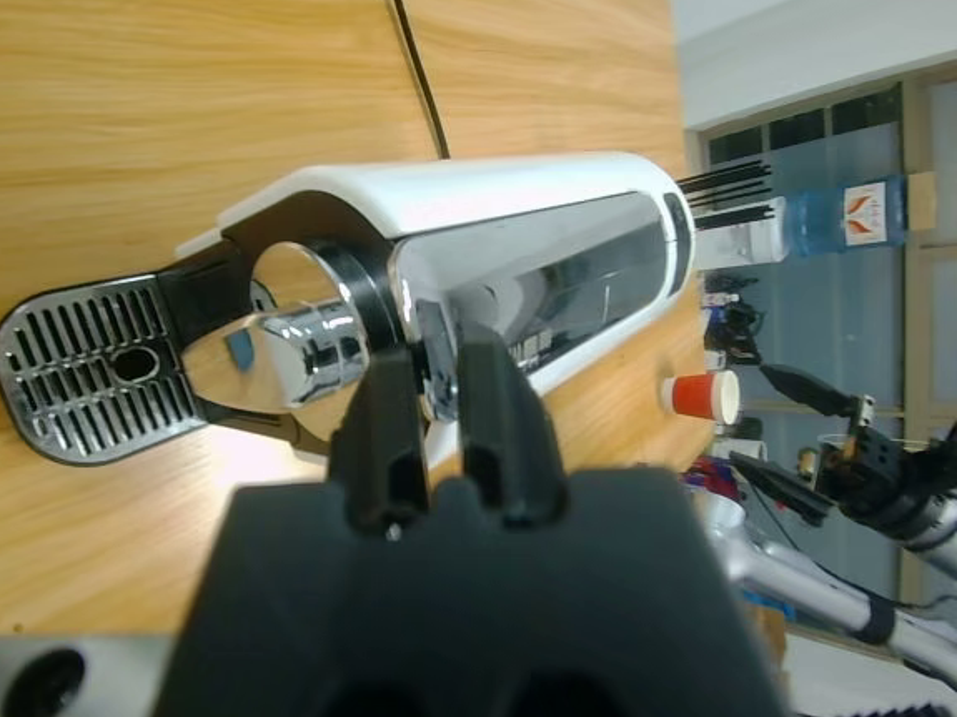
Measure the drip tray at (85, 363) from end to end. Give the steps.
Actual size ≈ 8.3 cm
Edge pixels: (63, 290), (119, 457)
Size in pixels = √((119 − 63)² + (457 − 290)²) = 176 px
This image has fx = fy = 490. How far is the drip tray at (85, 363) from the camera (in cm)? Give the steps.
Distance from the camera = focal length × actual size / size in pixels = 490 × 8.3 / 176 = 23.1 cm
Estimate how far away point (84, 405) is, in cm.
23.3
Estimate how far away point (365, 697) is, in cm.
4.1
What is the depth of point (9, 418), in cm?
23.2
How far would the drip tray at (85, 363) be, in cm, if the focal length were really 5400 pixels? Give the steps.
Distance from the camera = focal length × actual size / size in pixels = 5400 × 8.3 / 176 = 254.7 cm
